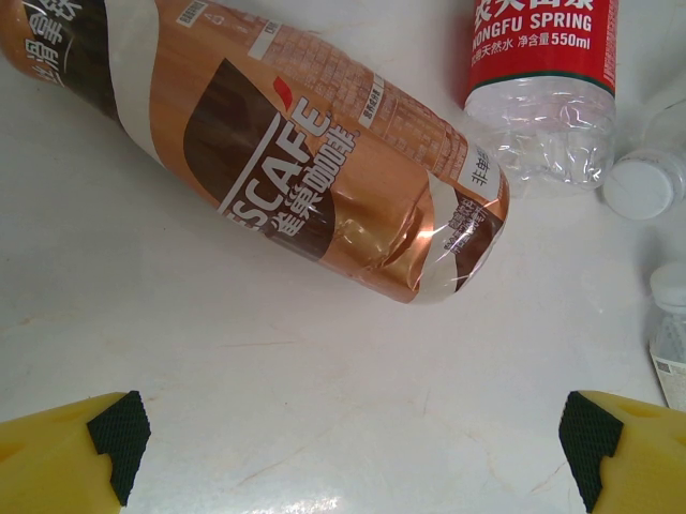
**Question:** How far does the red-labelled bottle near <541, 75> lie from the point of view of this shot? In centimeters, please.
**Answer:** About 16.4cm from the camera.

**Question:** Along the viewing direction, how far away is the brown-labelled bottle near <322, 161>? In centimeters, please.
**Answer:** I'd estimate 10.5cm.

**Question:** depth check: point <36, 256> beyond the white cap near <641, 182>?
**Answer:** No

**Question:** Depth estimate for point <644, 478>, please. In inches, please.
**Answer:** 2.7in, roughly.

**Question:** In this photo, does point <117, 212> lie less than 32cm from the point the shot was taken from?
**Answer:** Yes

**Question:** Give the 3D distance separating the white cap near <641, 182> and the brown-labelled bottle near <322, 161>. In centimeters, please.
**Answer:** Roughly 22.2cm.

